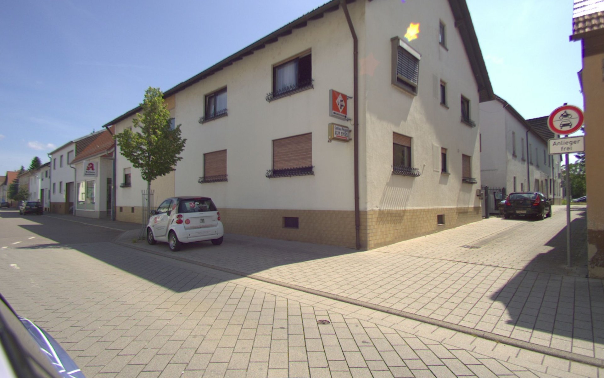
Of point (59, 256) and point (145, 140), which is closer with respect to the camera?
point (59, 256)

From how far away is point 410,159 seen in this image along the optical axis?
1219 cm

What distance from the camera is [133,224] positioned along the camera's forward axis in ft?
63.2

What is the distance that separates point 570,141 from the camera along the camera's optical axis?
647 centimetres

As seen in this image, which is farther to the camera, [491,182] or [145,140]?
[491,182]

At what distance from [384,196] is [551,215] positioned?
587 inches

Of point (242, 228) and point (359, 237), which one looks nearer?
point (359, 237)

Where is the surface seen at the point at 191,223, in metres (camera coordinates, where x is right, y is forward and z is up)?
(-3.07, 9.11, -1.01)

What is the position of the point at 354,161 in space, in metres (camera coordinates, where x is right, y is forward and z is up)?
(1.63, 8.99, 0.74)

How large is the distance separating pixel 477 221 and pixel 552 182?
28840 mm

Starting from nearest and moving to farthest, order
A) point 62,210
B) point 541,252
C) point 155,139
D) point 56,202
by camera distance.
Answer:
1. point 541,252
2. point 155,139
3. point 62,210
4. point 56,202

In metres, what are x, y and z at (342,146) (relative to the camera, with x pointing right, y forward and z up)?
(1.32, 9.31, 1.18)

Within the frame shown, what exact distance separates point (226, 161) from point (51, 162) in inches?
1559

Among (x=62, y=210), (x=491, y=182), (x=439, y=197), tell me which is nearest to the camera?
(x=439, y=197)

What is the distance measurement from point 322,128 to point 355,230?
3245mm

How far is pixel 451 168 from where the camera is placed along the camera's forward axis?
1335 centimetres

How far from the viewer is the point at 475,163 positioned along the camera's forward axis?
1572 centimetres

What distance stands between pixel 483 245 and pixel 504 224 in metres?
6.28

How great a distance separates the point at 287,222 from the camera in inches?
435

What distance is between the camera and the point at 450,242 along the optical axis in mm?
9422

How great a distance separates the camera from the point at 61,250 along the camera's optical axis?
29.3 feet

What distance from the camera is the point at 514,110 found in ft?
71.1

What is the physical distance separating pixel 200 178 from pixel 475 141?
1379cm
